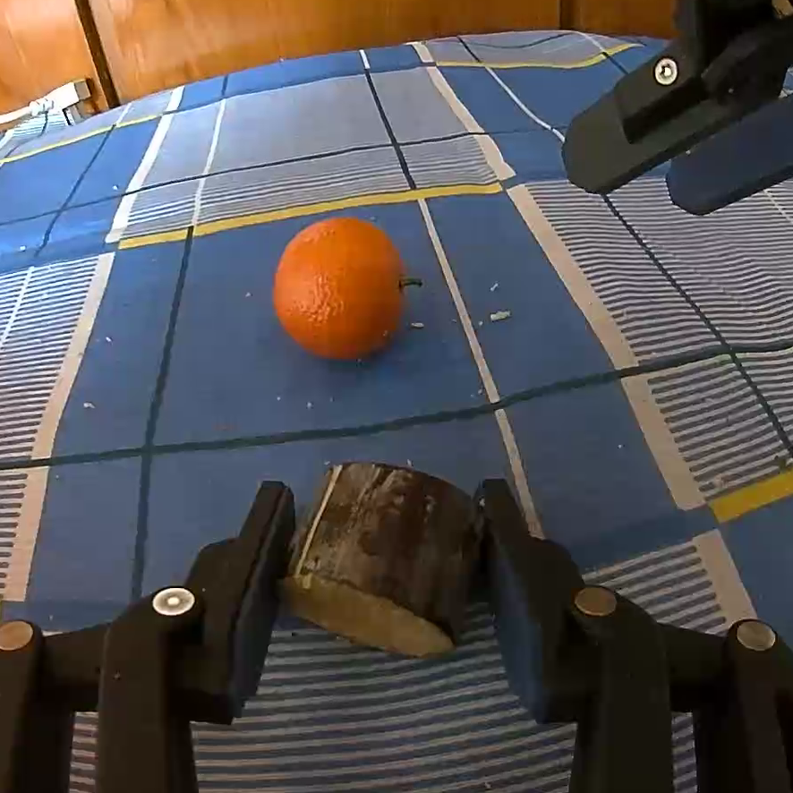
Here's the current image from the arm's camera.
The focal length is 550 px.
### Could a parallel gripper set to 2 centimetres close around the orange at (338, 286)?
no

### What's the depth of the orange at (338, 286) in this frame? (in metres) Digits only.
0.138

